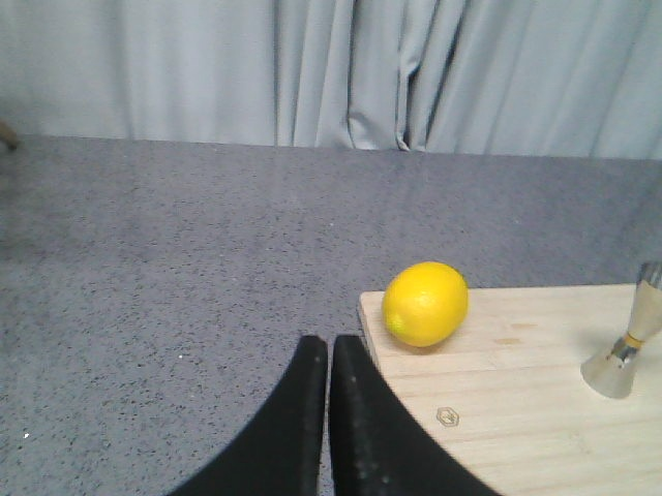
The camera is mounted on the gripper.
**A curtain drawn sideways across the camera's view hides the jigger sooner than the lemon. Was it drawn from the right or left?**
right

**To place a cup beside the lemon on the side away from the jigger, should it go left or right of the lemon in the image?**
left

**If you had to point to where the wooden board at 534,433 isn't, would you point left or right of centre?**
left

